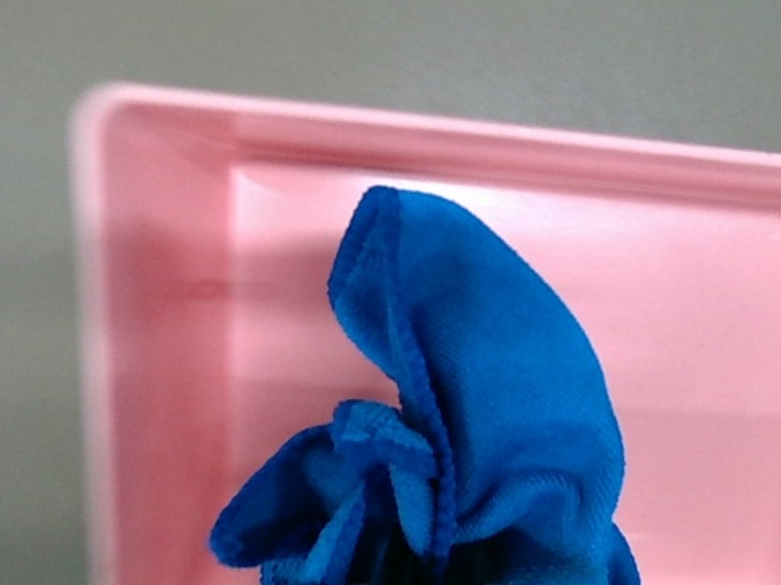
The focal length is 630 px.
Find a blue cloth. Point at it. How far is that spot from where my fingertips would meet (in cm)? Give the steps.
Where the fingertips would meet: pixel (437, 558), depth ≈ 16.4 cm
Blue cloth: pixel (498, 448), depth ≈ 13.7 cm
Forward = object depth − fingertip depth = 13.7 − 16.4 = -2.7 cm
Right of the fingertips ≈ 1.5 cm
Down from the fingertips ≈ -3.4 cm
Distance = √(forward² + right² + down²) = √((-2.7)² + 1.5² + (-3.4)²) = 4.6 cm
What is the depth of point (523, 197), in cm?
28.4
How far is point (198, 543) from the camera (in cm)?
27.1
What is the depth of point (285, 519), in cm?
15.6
